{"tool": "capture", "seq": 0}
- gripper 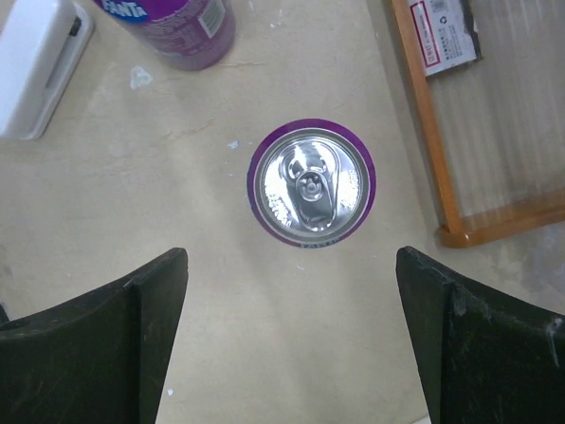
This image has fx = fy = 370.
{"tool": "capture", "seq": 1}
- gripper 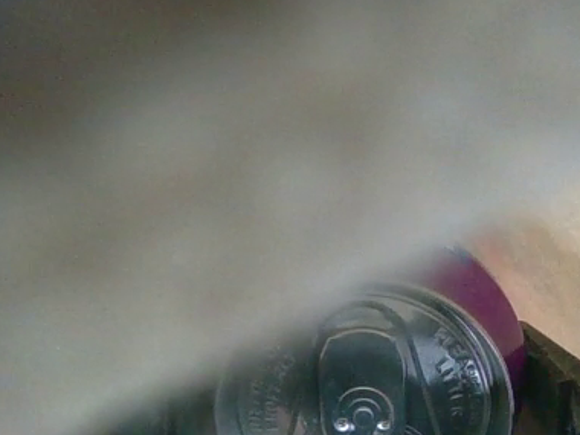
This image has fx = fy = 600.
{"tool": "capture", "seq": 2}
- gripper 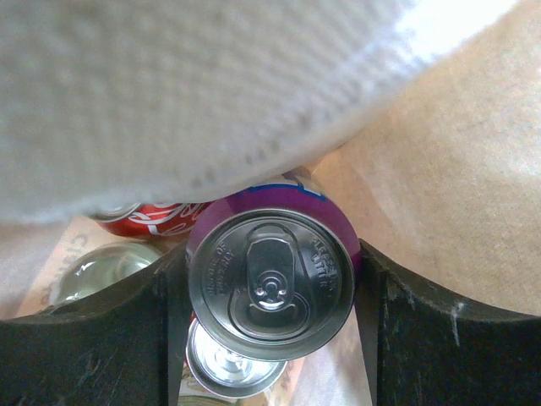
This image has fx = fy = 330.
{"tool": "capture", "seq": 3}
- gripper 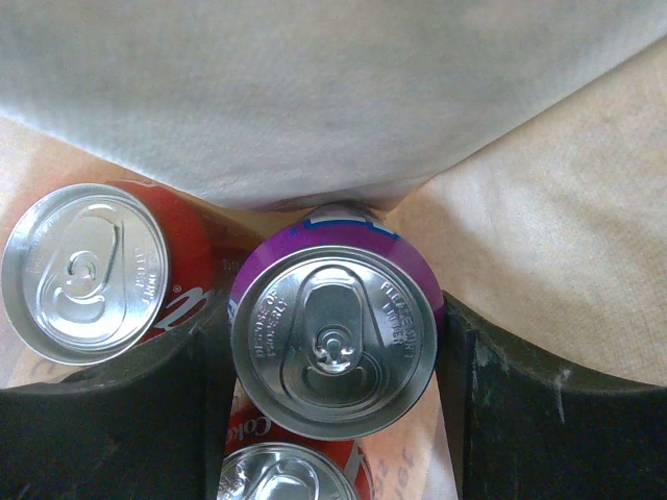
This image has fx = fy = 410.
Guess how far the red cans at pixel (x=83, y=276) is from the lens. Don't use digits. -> Twelve centimetres.
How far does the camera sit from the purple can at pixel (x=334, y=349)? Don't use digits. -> Twelve centimetres.
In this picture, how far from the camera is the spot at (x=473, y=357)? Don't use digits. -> Nine centimetres.
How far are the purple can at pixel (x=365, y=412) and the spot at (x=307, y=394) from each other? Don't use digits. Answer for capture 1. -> One centimetre.
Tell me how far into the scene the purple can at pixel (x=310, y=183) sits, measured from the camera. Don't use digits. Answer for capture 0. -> Seventeen centimetres.
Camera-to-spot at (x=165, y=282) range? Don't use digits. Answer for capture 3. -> Thirteen centimetres.
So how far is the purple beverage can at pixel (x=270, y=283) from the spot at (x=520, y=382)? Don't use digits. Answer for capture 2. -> Seven centimetres.
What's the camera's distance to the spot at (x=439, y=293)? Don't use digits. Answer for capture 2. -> Eight centimetres.
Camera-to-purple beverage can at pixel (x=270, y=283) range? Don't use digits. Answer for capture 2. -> Eleven centimetres.
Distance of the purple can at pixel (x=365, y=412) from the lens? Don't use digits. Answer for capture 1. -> Ten centimetres.
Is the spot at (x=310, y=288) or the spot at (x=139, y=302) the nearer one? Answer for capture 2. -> The spot at (x=139, y=302).
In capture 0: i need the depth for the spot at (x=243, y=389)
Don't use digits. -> Thirty-one centimetres.
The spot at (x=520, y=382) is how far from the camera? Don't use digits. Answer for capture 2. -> Five centimetres.
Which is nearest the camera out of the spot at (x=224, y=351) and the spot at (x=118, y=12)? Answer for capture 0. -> The spot at (x=118, y=12).
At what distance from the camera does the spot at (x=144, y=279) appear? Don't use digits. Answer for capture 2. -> Ten centimetres.
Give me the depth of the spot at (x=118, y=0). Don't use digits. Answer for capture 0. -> Seventeen centimetres.
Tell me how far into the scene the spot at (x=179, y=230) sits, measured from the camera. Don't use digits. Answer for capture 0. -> Twenty-nine centimetres.
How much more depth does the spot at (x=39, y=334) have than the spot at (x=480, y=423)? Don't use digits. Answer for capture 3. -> Four centimetres.
